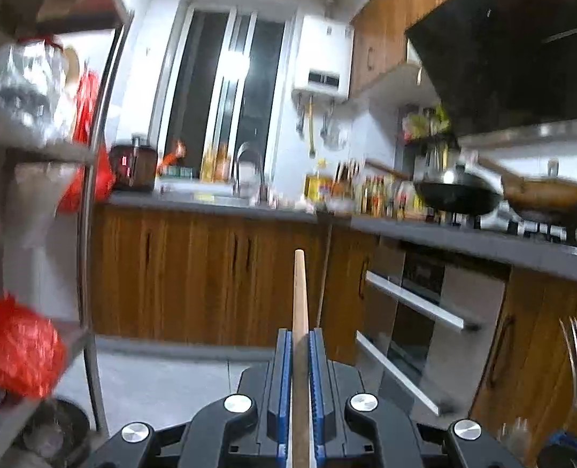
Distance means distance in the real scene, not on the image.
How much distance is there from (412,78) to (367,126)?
47.2cm

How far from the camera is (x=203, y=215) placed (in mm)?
1430

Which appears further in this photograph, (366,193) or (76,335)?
(366,193)

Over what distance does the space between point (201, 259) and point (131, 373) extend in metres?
0.626

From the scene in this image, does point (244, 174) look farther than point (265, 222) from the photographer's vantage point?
Yes

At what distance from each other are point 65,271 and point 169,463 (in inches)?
58.84

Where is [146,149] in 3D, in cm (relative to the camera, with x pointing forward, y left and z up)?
(149.6, 70.4, 43.0)

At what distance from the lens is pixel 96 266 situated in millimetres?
1344

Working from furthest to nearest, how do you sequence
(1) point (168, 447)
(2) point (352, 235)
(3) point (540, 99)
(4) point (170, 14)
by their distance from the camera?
(4) point (170, 14)
(2) point (352, 235)
(3) point (540, 99)
(1) point (168, 447)

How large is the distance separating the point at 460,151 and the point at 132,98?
180.9cm

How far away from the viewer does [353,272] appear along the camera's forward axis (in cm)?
125.4

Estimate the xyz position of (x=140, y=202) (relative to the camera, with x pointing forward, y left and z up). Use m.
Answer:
(1.348, 0.652, 0.149)

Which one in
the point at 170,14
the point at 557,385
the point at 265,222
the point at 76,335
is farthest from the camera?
the point at 170,14

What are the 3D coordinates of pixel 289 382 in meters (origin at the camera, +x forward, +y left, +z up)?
(0.090, 0.000, -0.043)

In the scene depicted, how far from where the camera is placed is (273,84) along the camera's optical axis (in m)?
2.115

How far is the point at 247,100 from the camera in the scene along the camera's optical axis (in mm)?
2089

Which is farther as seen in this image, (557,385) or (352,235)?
(352,235)

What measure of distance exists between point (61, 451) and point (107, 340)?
34.36 inches

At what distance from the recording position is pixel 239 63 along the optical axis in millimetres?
2049

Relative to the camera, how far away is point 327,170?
2.017 meters

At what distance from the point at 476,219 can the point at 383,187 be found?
78.9 cm

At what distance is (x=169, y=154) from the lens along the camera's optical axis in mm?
2008

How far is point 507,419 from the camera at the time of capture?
43.8 centimetres
